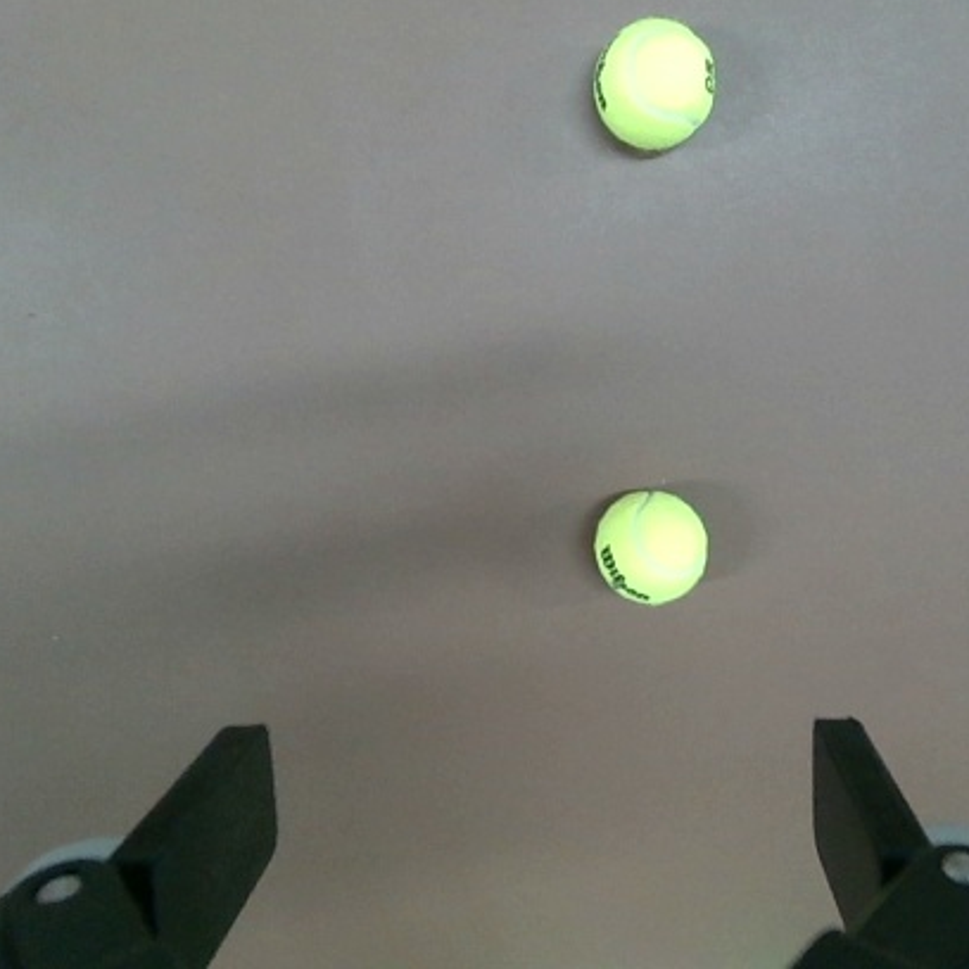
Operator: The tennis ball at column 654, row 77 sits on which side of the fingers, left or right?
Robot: right
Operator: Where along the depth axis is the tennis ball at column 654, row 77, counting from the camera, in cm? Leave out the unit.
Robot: 48.1
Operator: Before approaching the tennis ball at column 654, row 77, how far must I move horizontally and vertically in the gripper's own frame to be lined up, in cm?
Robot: right: 4.0, then up: 19.2
